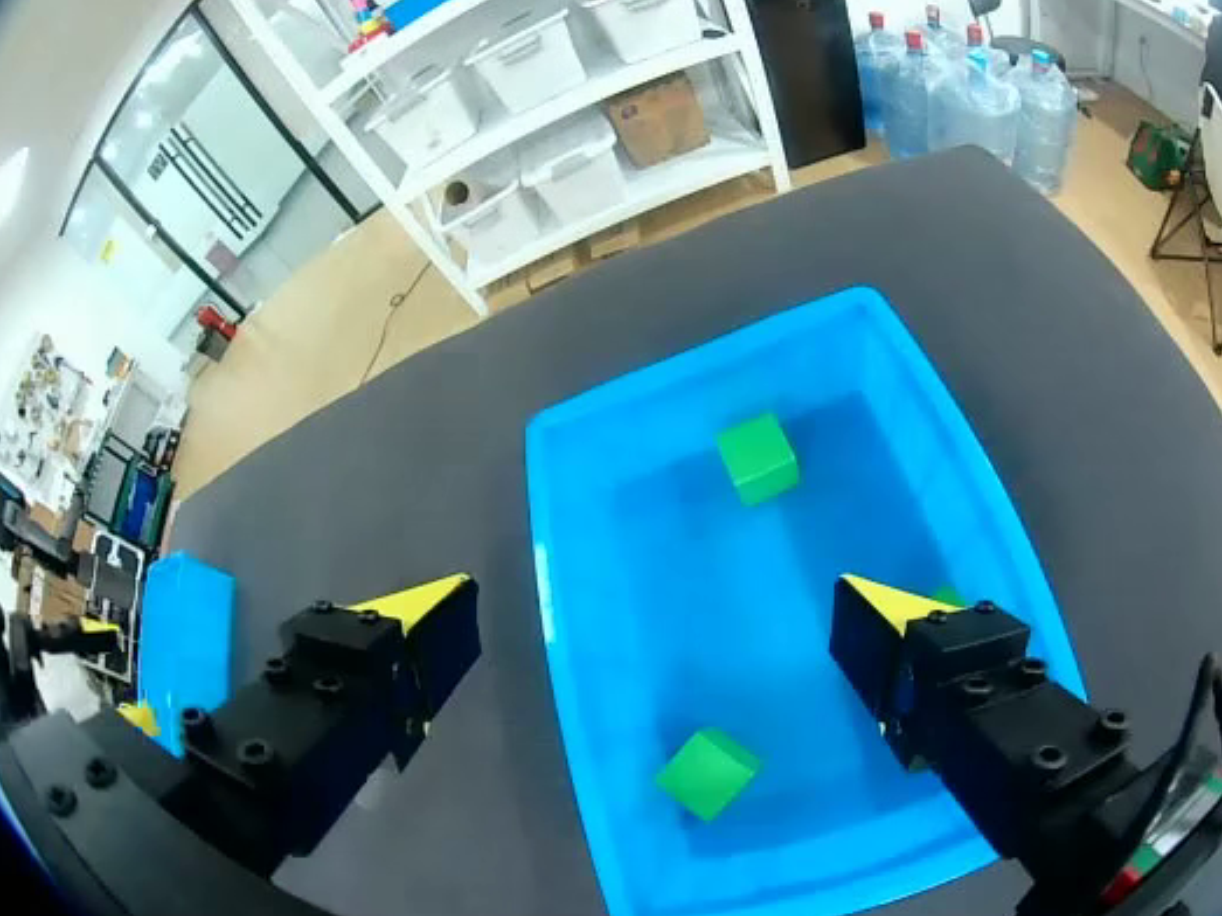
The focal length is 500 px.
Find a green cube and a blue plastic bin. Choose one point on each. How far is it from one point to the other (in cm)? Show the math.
Green cube: at (758, 452), depth ~ 21.7 cm
Blue plastic bin: at (685, 597), depth ~ 22.1 cm
Gap in the image plane ~ 7.6 cm
Depth gap = 22.1 - 21.7 = 0.4 cm
Distance = sqrt(gap in the image plane**2 + depth gap**2) = sqrt(7.6**2 + 0.4**2) = 7.6 cm
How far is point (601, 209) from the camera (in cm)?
141.3
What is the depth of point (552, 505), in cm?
20.8
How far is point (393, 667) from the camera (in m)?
0.066
